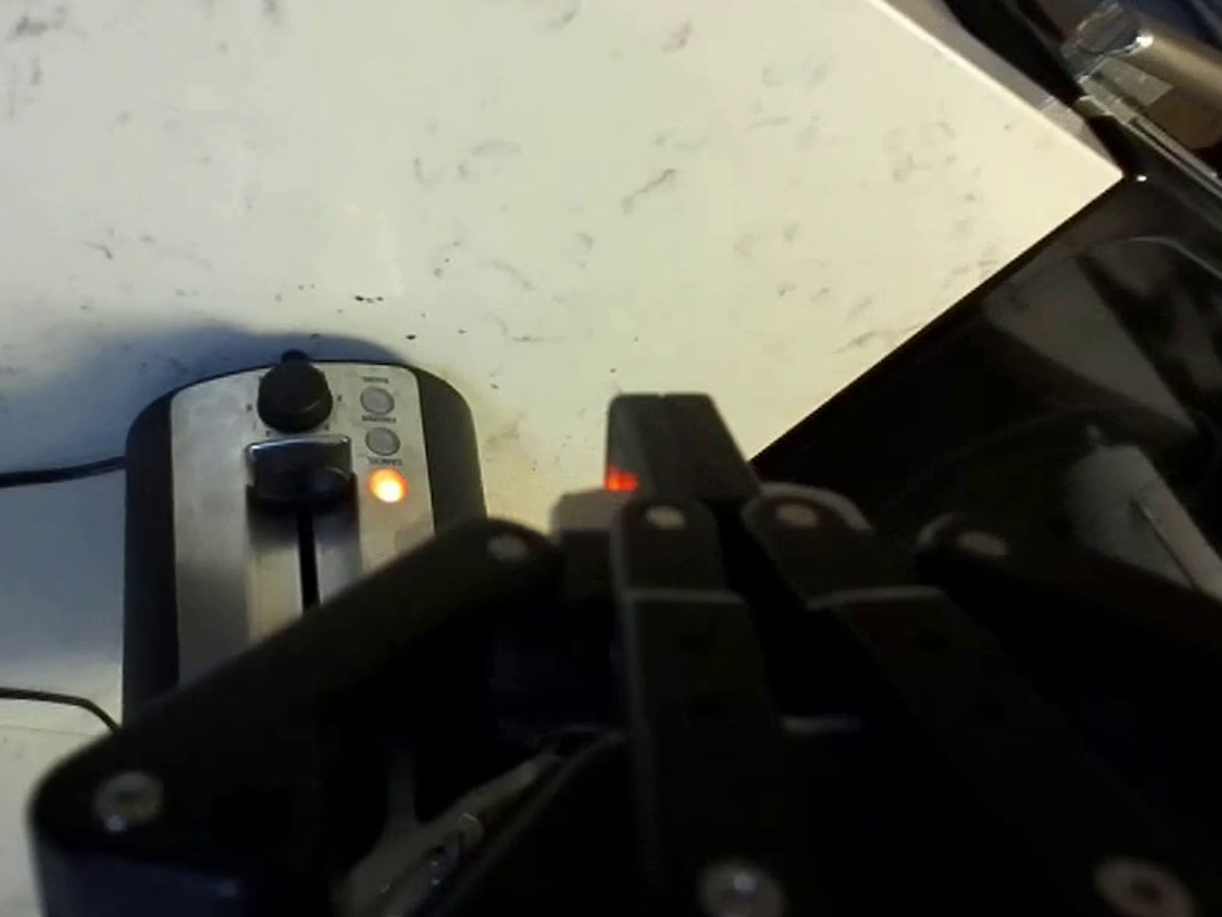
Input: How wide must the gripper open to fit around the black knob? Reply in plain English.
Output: In reality, the black knob is 0.028 m wide.
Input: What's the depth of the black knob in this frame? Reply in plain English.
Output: The camera sees the black knob at a depth of 0.430 m.
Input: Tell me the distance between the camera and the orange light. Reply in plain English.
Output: The depth at the orange light is 0.428 m.
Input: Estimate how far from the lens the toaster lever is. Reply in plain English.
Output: The estimated depth of the toaster lever from the camera is 0.428 m.
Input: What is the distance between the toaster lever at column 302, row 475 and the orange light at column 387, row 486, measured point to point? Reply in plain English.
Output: Between the toaster lever and the orange light, the distance is 0.032 m.
